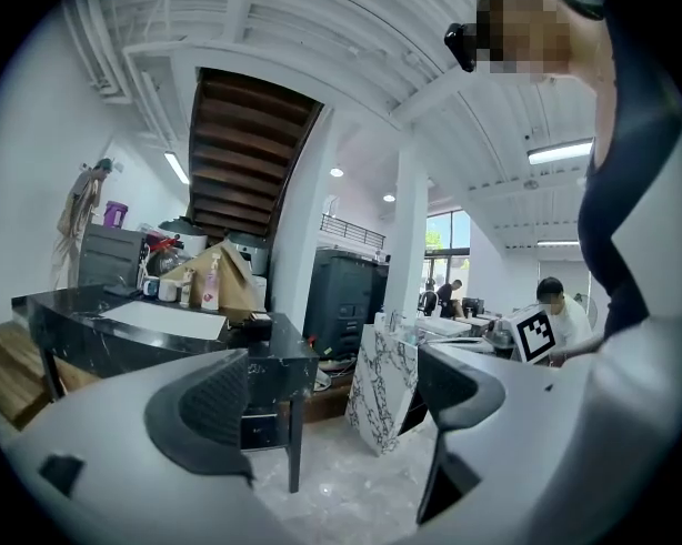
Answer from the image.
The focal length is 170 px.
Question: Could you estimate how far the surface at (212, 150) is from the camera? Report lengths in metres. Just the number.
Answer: 1.38

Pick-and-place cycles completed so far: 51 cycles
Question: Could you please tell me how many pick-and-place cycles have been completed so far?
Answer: 51 cycles

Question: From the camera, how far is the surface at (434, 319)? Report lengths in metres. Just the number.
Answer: 1.74

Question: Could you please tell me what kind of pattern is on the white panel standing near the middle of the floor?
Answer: Dark, marble-like veining

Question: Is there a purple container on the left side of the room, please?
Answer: Yes, there is.

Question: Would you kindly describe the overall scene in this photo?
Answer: This is a wide, fisheye view of a bright indoor workspace with white walls and a white ceiling. A dark table holding bottles and other items stands on the left, with a wooden staircase rising behind it. Several people are on the right and in the background, and part of the gripper is visible along the bottom.

